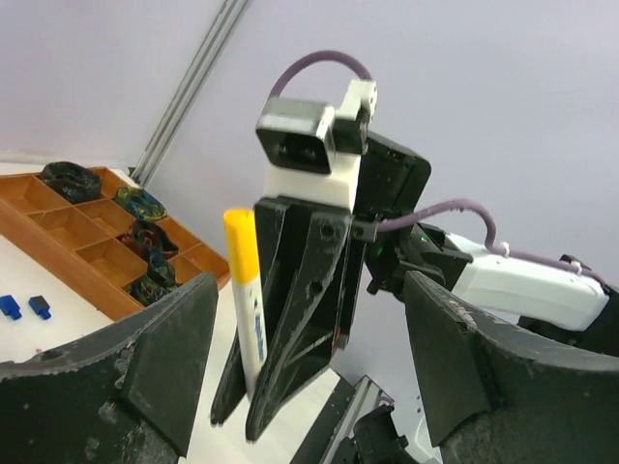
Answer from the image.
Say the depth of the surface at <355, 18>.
75.5 cm
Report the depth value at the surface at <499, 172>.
70.3 cm
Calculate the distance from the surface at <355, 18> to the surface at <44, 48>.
55.5 cm
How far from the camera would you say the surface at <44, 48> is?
60.0 cm
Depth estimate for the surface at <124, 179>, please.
87.6 cm
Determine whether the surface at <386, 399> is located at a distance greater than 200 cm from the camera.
No
